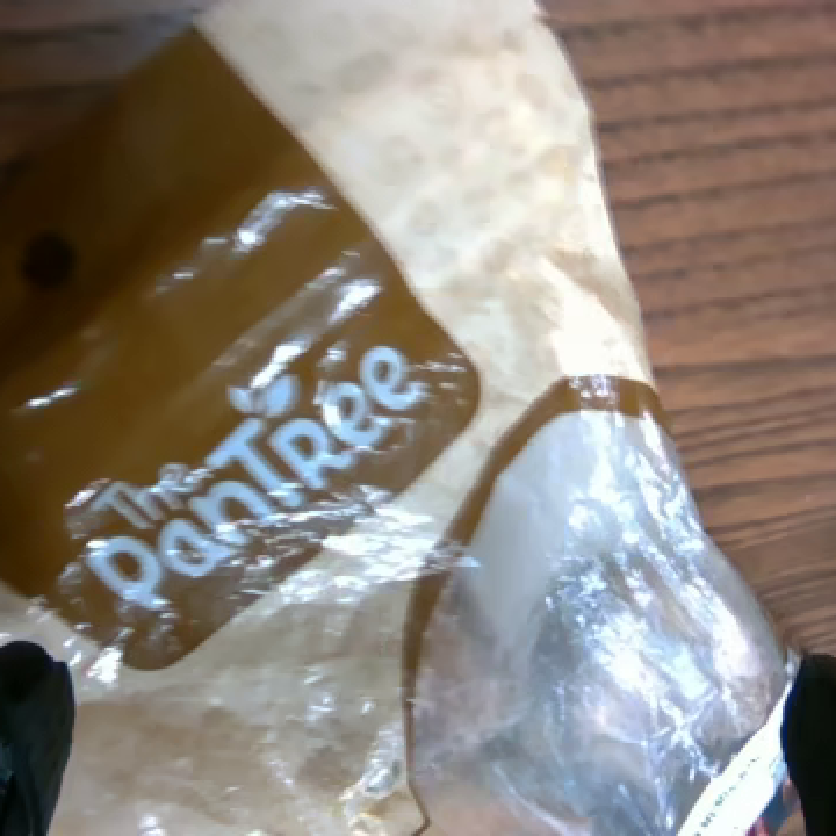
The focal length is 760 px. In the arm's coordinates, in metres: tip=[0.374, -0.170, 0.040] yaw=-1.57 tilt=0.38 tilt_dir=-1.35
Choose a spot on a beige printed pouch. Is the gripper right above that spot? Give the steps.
Beige printed pouch: at (226, 440)
Going straight down, the gripper lands at: (328, 533)
Error right in the image ≈ -0.016 m
Error up in the image ≈ 0.020 m
Image right, in the arm's axes = (cos(yaw), sin(yaw)) = (cos(-1.57), sin(-1.57)) = (0.001, -1.000)
Image up, in the arm's axes = (-sin(yaw), cos(yaw)) = (1.000, 0.001)
Move = error right * image right + error up * image up = -0.016 * (0.001, -1.000) + 0.020 * (1.000, 0.001) = (0.020, 0.016) m
Target = tip + move = (0.374, -0.170) + (0.020, 0.016) = (0.394, -0.154) m
Distance to move = sqrt(0.020^2 + 0.016^2) = 0.026 m
Lined up (within 0.02 m)? 0.026 >= 0.02, so no
